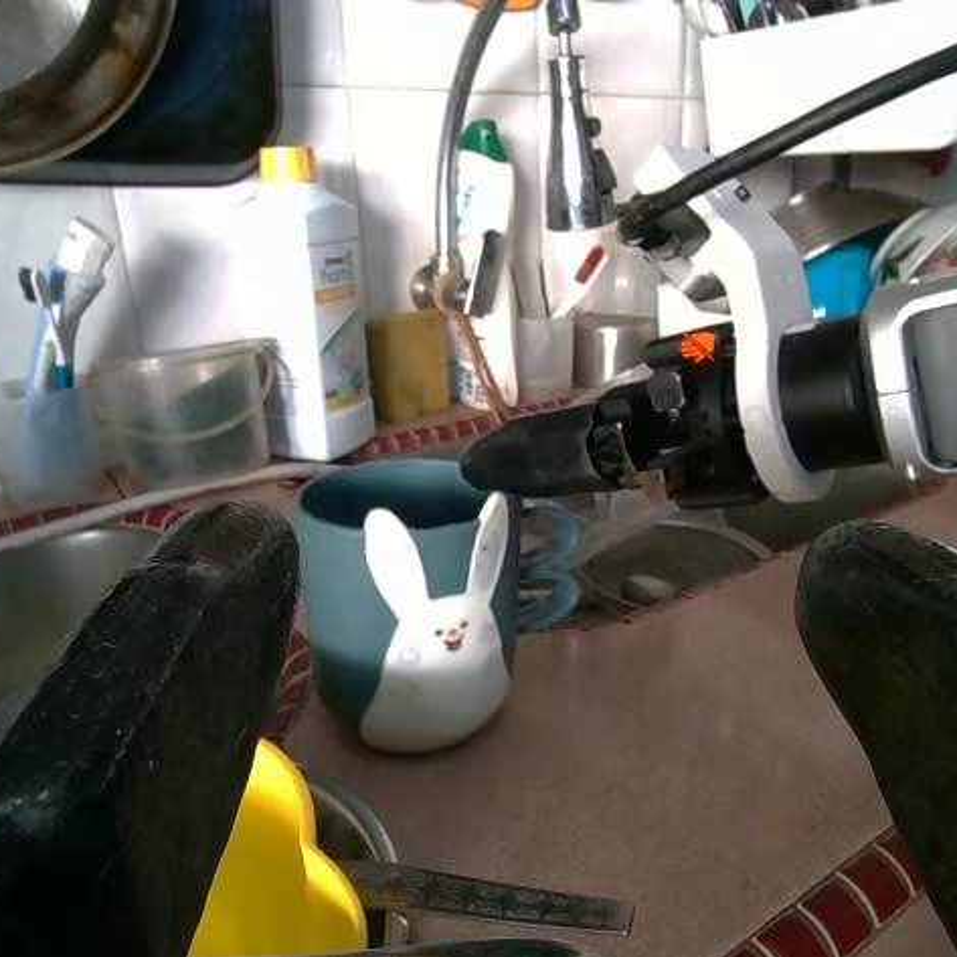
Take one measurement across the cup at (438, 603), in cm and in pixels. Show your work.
Actual span ≈ 11.3 cm
Edge pixels: (438, 462), (438, 747)
Span in pixels = 747 - 462 = 285 px
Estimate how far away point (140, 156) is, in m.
0.560
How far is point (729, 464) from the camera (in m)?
0.262
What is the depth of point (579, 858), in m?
0.260
